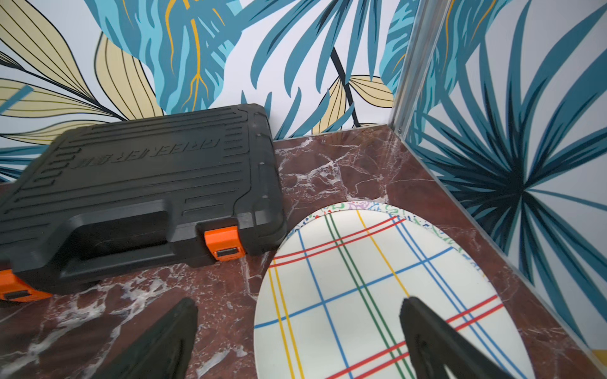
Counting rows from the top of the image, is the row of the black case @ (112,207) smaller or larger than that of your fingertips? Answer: The row number is smaller for the black case @ (112,207).
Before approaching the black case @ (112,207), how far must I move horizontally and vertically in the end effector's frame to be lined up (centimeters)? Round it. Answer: Go 22 cm left and 5 cm down.
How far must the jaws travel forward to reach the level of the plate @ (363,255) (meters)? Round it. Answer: The plate @ (363,255) is 0.15 m ahead.
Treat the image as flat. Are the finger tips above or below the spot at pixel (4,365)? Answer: The finger tips appear above the spot at pixel (4,365) in the image.
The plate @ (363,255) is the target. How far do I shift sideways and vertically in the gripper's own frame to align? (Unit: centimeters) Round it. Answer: Shift 8 cm right and 11 cm down.
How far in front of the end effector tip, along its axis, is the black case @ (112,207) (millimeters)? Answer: Approximately 151 mm.
